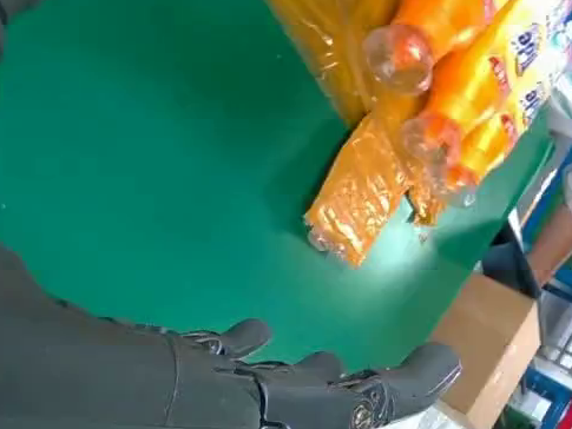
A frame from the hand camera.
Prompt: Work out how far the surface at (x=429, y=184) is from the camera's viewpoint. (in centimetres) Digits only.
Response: 58.5

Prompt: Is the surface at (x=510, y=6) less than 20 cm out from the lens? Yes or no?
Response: no

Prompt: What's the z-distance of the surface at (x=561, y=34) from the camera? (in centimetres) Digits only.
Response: 52.0

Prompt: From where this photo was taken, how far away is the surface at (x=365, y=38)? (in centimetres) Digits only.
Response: 42.1

